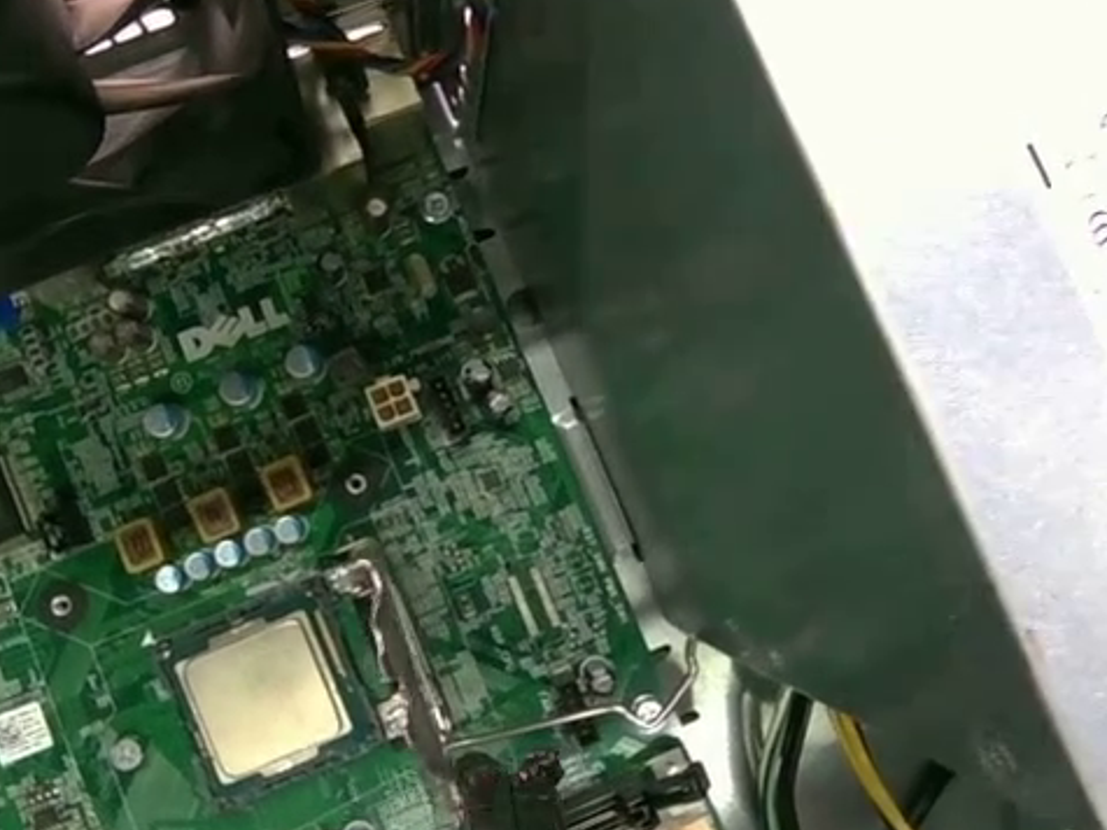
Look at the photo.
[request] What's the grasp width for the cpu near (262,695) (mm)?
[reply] Approx. 33 millimetres.
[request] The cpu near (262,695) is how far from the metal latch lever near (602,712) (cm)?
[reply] Approx. 8.0 centimetres.
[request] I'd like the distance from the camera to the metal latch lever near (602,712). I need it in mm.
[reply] Approx. 220 millimetres.
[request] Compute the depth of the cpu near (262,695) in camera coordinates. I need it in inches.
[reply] Approx. 8.3 inches.
